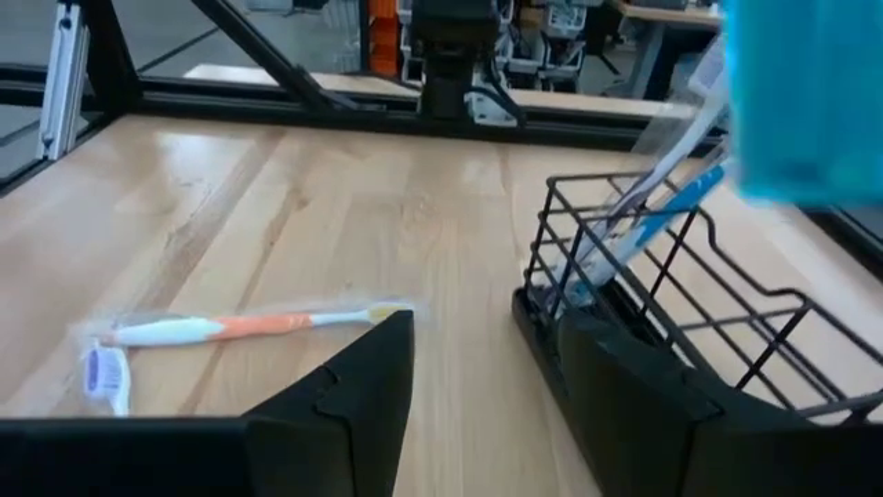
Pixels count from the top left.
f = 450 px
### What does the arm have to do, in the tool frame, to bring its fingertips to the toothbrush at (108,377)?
left: 18.2 cm / down: 8.4 cm / forward: 9.1 cm

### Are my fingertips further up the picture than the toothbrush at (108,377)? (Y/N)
Y

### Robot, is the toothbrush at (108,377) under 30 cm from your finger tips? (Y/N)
Y

